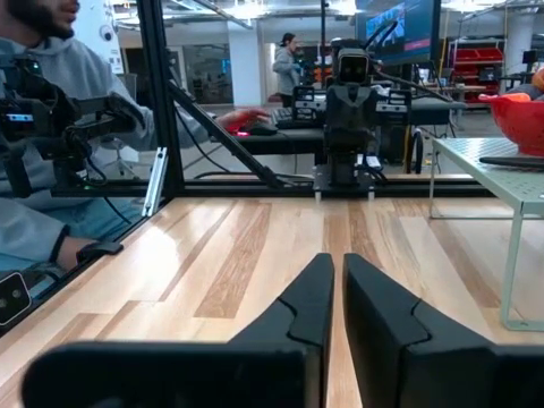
Q: Please determine how far apart the surface at [325, 144] and the surface at [487, 325] are.
Options: 42 inches | 12 inches | 18 inches | 28 inches
A: 18 inches
Q: camera to the surface at [325, 144] distance pls
Options: 47 inches | 128 inches | 78 inches | 29 inches
A: 29 inches
Q: The surface at [487, 325]: more than 7 inches from the lens or not?
Options: No | Yes
A: Yes
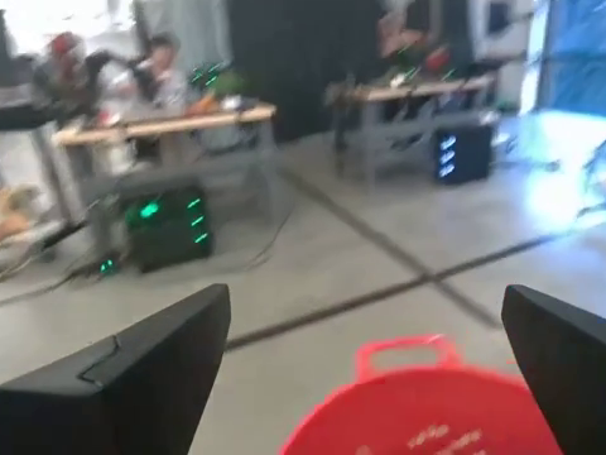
Q: Please determine how far apart the surface at [371, 27] and the surface at [546, 277] are.
Options: 69 inches | 42 inches | 26 inches | 112 inches
A: 112 inches
Q: camera to the surface at [110, 166] distance pls
Options: 81 inches | 124 inches | 53 inches
A: 124 inches
Q: The surface at [525, 159]: more than 70 inches from the lens or not?
Options: No | Yes
A: Yes
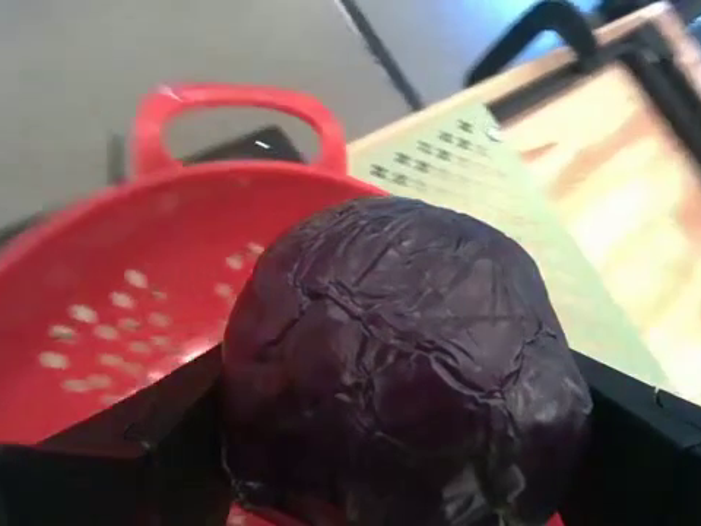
Q: camera to the surface at [303, 316] distance pls
Options: 3 inches | 14 inches | 5 inches | 8 inches
A: 3 inches
Q: The purple plum at [397, 367]: more than 1.1 inches from the lens or not?
Options: Yes | No
A: Yes
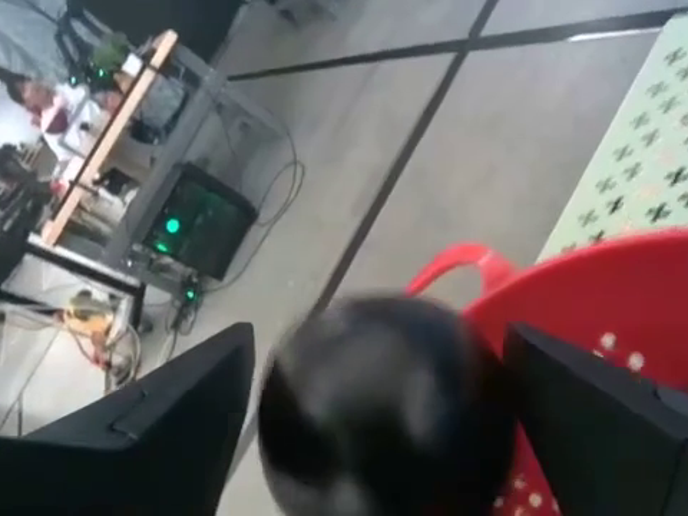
Q: camera to the dark purple plum at [380, 414] distance pls
Options: 3 inches | 6 inches
A: 3 inches
Q: The surface at [250, 139]: more than 70 inches from the lens or not?
Options: Yes | No
A: Yes
